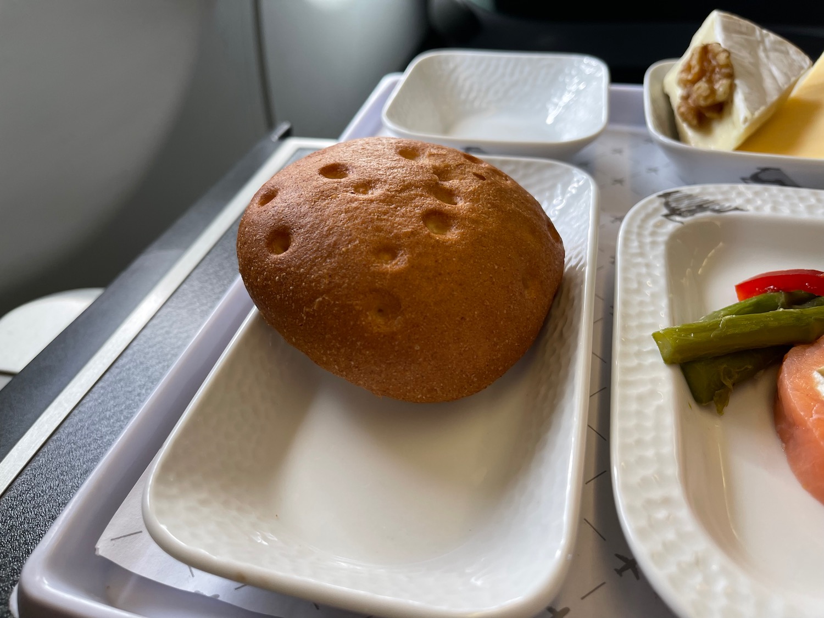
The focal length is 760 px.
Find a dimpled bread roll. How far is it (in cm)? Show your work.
Position in the image: (400, 266)
Endpoints: (240, 229), (551, 301)
Span in pixels = √((551 − 240)² + (301 − 229)²) = 319 px
Actual span ≈ 8.5 cm
Distance from the camera = focal length × actual span / span in pixels = 760 × 8.5 / 319 = 20.3 cm
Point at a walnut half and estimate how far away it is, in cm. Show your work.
Position in the image: (705, 84)
Endpoints: (692, 127), (716, 43)
Span in pixels = √((716 − 692)² + (127 − 43)²) = 87 px
Actual span ≈ 3.3 cm
Distance from the camera = focal length × actual span / span in pixels = 760 × 3.3 / 87 = 28.8 cm
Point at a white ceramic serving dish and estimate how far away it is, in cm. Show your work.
Position in the image: (501, 102)
Endpoints: (387, 100), (606, 102)
Span in pixels = √((606 − 387)² + (102 − 100)²) = 219 px
Actual span ≈ 9.9 cm
Distance from the camera = focal length × actual span / span in pixels = 760 × 9.9 / 219 = 34.4 cm
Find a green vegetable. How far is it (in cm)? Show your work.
Position in the image: (763, 304)
Endpoints: (701, 318), (823, 296)
Span in pixels = √((823 − 701)² + (318 − 296)²) = 124 px
Actual span ≈ 3.5 cm
Distance from the camera = focal length × actual span / span in pixels = 760 × 3.5 / 124 = 21.5 cm
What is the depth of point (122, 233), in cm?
44.1
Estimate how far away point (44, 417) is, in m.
0.225
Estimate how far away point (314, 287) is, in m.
0.199
